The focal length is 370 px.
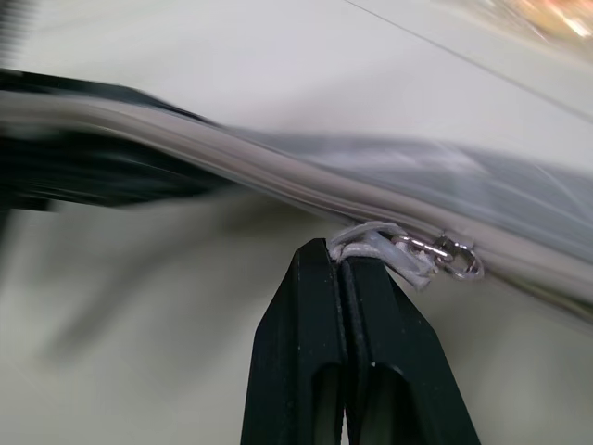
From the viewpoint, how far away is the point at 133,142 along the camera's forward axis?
0.279 feet

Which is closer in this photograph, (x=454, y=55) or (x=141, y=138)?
(x=141, y=138)

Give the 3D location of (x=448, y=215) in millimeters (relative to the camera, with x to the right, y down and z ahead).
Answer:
(36, -2, 84)

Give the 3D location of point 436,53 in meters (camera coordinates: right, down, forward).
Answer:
(0.102, -0.120, 0.258)

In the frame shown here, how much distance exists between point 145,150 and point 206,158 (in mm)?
15

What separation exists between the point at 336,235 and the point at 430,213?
0.075 ft

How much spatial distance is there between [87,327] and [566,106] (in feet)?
0.891

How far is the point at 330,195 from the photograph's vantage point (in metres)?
0.085

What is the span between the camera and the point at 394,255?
0.259 feet

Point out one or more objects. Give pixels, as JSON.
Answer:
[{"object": "zipper pull cord", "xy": [379, 243]}]

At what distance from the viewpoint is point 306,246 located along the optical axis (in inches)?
3.09

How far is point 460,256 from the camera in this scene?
0.269 feet

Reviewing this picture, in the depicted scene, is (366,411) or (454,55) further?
(454,55)

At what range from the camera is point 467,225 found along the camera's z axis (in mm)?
83

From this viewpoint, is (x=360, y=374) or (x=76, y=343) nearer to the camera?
(x=360, y=374)

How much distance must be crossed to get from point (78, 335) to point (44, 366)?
0.042ft

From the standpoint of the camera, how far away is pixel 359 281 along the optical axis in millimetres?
70

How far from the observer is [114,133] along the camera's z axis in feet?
0.276
